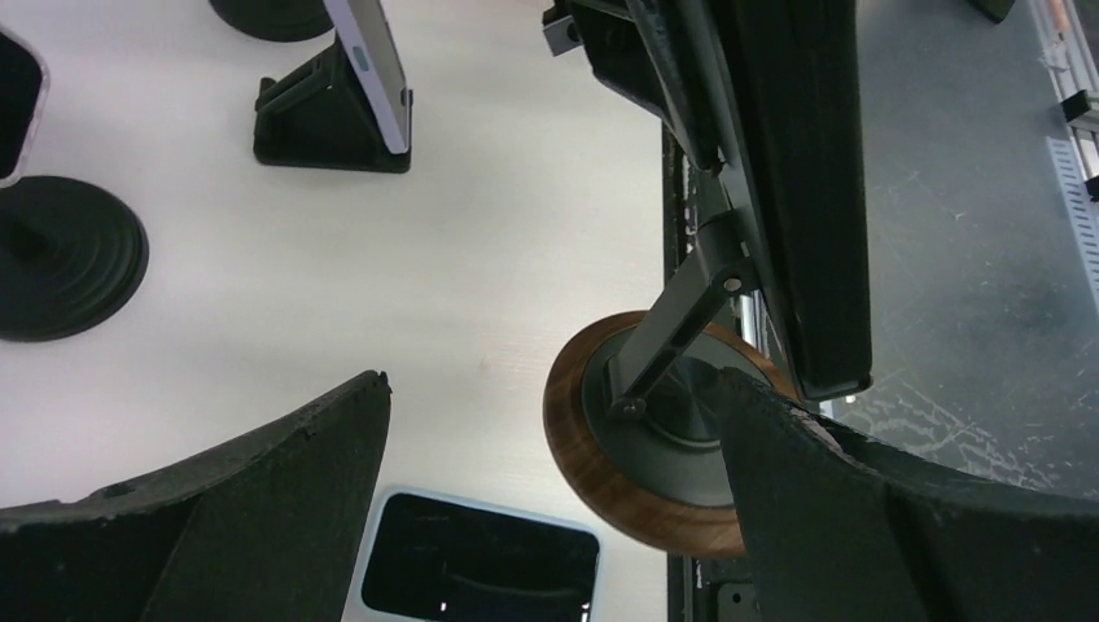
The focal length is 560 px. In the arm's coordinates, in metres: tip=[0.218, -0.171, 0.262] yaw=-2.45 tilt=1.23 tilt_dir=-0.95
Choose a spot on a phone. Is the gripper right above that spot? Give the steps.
Phone: at (471, 560)
Going straight down, the gripper lands at: (484, 462)
Gap right in the image ≈ -0.007 m
Gap up in the image ≈ -0.060 m
Image right, in the arm's axes = (cos(yaw), sin(yaw)) = (cos(-2.45), sin(-2.45)) = (-0.770, -0.638)
Image up, in the arm's axes = (-sin(yaw), cos(yaw)) = (0.638, -0.770)
Move = gap right × image right + gap up × image up = -0.007 × (-0.770, -0.638) + (-0.060) × (0.638, -0.770) = (-0.033, 0.051) m
New position = tip + move = (0.218, -0.171) + (-0.033, 0.051) = (0.185, -0.120) m
Length of the move = √((-0.033)² + 0.051²) = 0.061 m
Lined up (within 0.02 m)? 0.061 ≥ 0.02, so no
